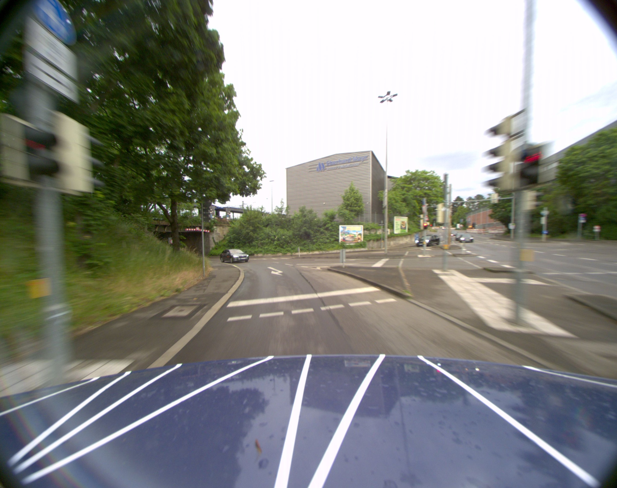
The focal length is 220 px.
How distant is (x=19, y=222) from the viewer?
7.36 m

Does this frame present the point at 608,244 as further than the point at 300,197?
No

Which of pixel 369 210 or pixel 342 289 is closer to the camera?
pixel 342 289

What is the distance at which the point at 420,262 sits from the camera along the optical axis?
601 inches

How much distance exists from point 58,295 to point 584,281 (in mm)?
15013

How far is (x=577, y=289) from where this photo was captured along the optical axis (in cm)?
655

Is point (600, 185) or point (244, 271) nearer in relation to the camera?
point (244, 271)

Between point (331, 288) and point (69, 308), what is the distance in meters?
6.80

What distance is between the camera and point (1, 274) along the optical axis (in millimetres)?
4545

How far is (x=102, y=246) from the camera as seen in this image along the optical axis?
27.0 feet

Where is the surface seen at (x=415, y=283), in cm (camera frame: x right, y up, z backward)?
(402, -140, -820)

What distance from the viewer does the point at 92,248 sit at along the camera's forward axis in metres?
5.75

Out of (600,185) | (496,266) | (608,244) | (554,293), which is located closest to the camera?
(554,293)

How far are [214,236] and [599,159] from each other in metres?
56.1

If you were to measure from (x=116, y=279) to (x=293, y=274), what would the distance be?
290 inches

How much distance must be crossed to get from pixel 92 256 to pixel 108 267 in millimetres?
434

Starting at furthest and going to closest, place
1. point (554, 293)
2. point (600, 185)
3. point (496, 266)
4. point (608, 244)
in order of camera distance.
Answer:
point (600, 185) > point (608, 244) > point (496, 266) > point (554, 293)

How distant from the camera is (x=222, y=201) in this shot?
14.8 m

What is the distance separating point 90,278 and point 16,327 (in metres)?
3.27

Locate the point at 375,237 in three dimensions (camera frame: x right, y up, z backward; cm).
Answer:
(1030, 138, -3416)

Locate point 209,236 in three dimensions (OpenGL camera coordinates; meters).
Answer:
(-17.05, 1.71, -36.88)

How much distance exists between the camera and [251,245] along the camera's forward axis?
115 ft

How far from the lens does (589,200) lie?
1169 inches
